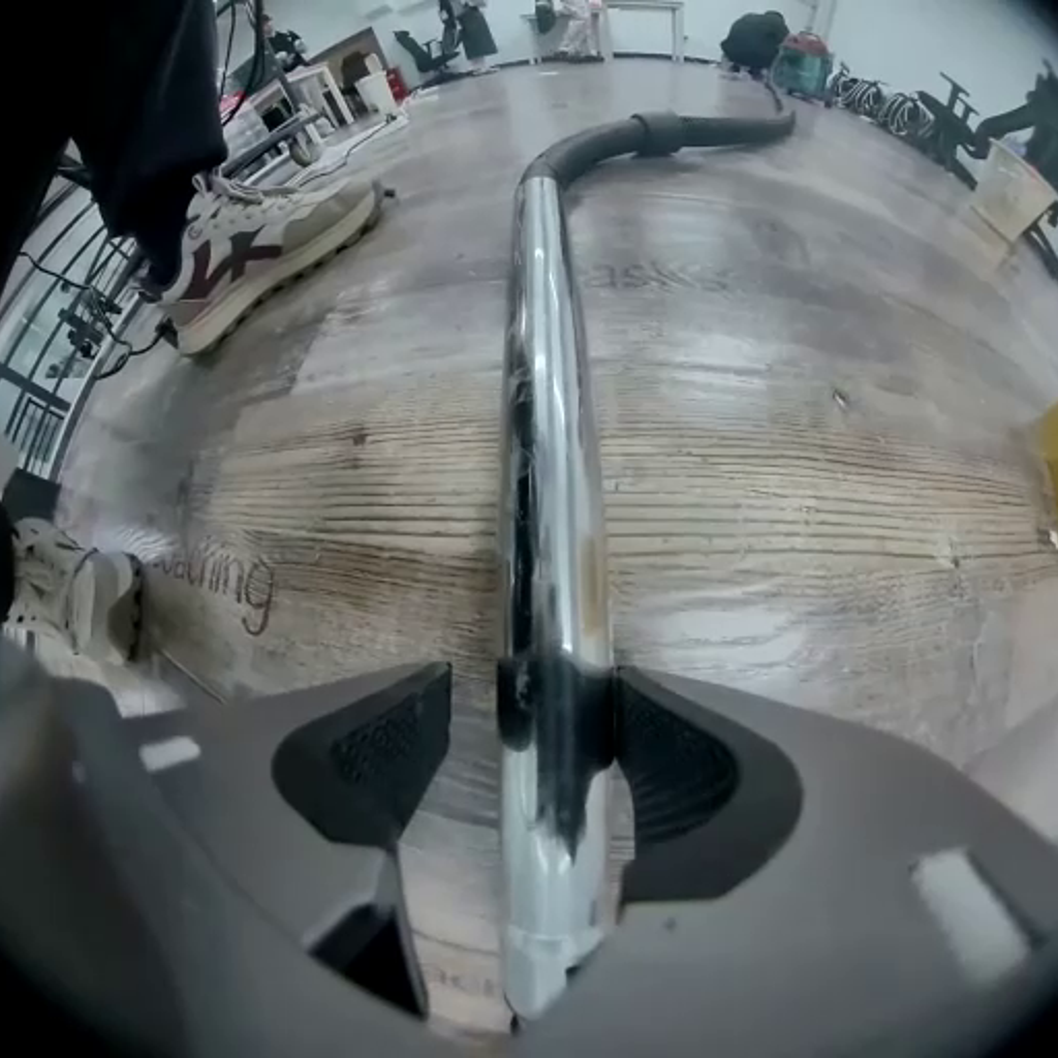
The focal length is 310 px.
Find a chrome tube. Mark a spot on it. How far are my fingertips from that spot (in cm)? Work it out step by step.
Where the fingertips would meet: at (520, 668), depth ~ 10.7 cm
Chrome tube: at (556, 722), depth ~ 8.2 cm
Forward = object depth - fingertip depth = 8.2 - 10.7 = -2.5 cm
Right of the fingertips ~ 1.2 cm
Down from the fingertips ~ 0.6 cm
Straight-line distance = sqrt(forward**2 + right**2 + down**2) = sqrt((-2.5)**2 + 1.2**2 + 0.6**2) = 2.8 cm
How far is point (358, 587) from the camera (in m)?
0.11
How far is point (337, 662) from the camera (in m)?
0.11
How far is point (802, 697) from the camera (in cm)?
8.2
